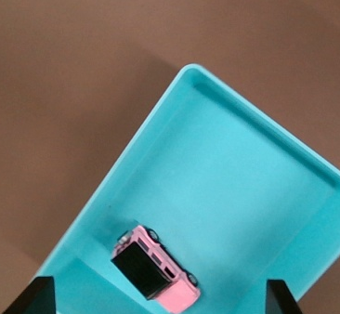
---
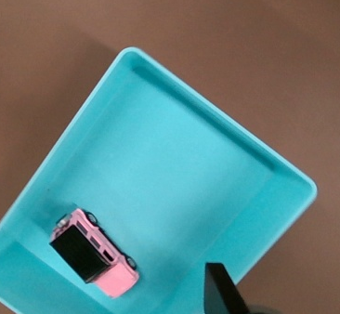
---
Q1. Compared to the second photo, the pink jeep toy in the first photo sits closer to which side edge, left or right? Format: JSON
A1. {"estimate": "right"}

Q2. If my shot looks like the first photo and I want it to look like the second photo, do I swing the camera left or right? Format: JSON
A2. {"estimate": "right"}

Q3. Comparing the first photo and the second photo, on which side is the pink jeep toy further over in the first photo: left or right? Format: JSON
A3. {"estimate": "right"}

